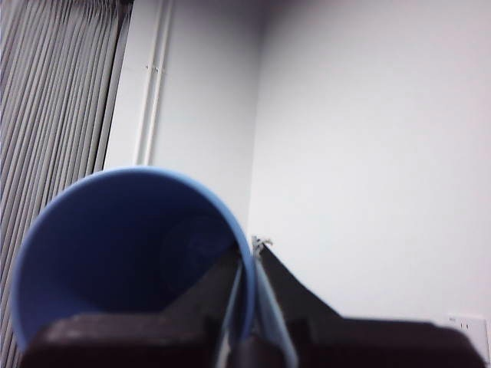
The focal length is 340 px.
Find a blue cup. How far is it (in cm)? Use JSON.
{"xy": [126, 239], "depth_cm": 17.4}
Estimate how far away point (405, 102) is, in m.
1.100
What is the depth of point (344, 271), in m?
1.159
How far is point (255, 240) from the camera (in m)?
1.581
